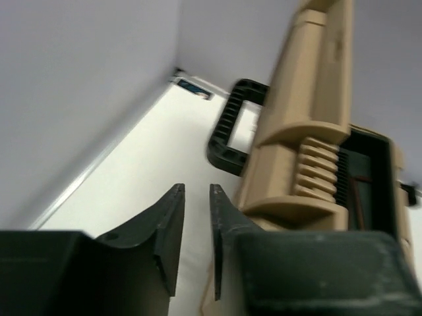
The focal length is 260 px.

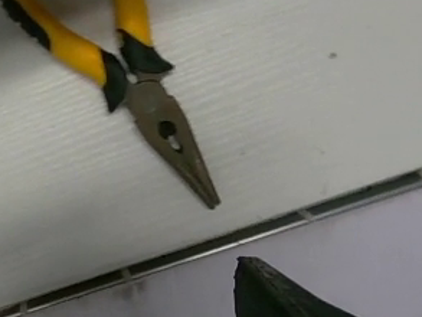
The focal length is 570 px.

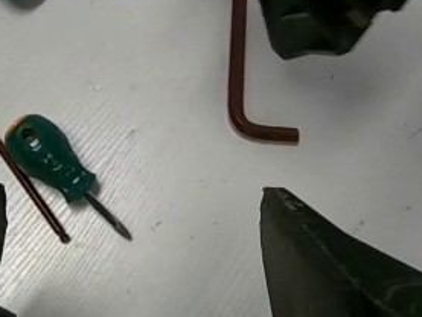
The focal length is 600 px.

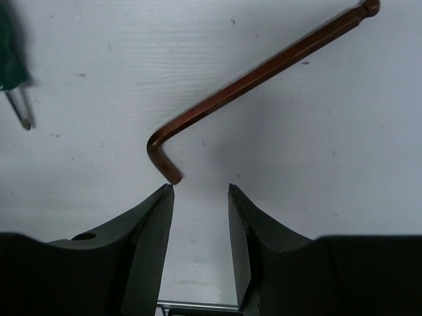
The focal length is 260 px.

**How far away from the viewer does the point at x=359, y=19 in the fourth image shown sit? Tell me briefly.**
14.2 cm.

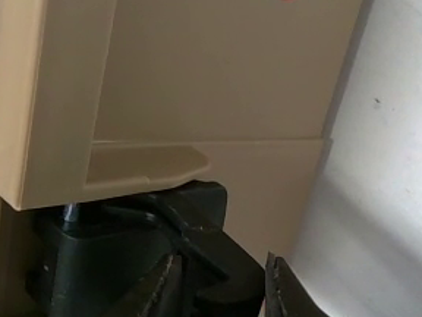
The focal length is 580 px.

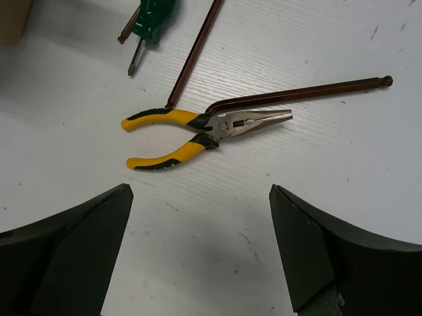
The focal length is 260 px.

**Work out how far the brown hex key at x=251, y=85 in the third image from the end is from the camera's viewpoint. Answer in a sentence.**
I'd say 16.8 cm.

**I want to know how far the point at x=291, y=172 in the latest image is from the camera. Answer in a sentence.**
The camera is 25.1 cm from the point at x=291, y=172 in the latest image.

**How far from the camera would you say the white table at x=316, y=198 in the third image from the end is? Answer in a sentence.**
It's 22.3 cm away.

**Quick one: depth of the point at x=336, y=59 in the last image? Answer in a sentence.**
I'd say 24.2 cm.

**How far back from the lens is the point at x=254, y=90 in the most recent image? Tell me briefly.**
25.3 cm or so.

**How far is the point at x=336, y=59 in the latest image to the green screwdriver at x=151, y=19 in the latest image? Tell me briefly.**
About 17.9 cm, straight-line.

